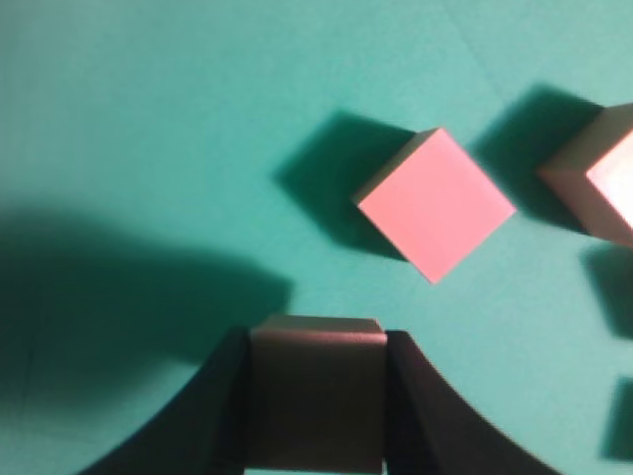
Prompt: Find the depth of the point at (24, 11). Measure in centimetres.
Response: 15.5 cm.

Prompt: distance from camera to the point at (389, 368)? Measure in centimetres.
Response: 10.7 cm.

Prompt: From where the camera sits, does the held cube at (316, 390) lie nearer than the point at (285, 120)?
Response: Yes.

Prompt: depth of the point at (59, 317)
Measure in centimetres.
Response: 16.7 cm.

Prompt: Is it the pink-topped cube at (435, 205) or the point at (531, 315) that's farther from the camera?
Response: The point at (531, 315).

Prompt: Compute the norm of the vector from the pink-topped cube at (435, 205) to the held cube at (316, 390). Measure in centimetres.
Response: 5.7 cm.

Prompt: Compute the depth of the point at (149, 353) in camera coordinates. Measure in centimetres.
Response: 16.9 cm.

